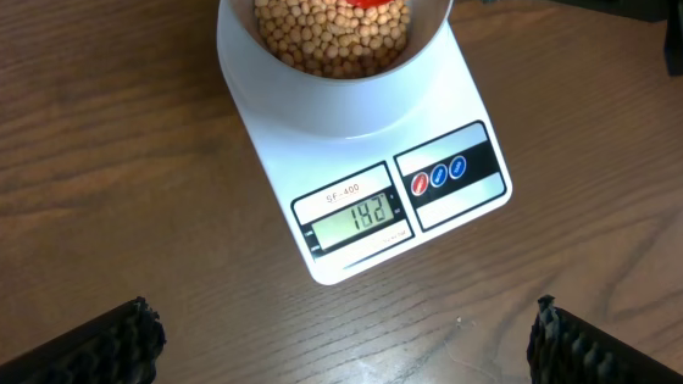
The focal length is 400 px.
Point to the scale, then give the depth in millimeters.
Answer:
[364,154], 256 millimeters

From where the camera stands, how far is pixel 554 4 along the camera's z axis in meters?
0.300

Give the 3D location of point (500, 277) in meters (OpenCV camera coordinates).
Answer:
(0.116, 0.062, 0.286)

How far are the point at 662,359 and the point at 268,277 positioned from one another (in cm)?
30.5

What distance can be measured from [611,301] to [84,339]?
34.0 cm

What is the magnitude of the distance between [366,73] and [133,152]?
0.161m

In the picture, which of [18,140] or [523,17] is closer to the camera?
[18,140]

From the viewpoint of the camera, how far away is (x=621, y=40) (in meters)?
0.305

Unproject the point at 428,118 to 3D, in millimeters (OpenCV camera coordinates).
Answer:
(58, -49, 262)

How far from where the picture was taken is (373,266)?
0.908 feet

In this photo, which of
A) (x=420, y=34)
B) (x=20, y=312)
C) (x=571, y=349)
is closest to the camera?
(x=571, y=349)

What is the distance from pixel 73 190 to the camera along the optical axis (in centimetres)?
25.7

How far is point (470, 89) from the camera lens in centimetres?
26.5

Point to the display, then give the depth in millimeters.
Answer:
(348, 217), 257 millimeters

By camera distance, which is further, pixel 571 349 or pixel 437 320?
pixel 437 320

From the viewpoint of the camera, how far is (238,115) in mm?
270

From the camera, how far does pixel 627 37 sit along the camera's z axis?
0.305m

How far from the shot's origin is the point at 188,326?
0.262 metres

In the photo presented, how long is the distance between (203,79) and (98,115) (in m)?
0.071
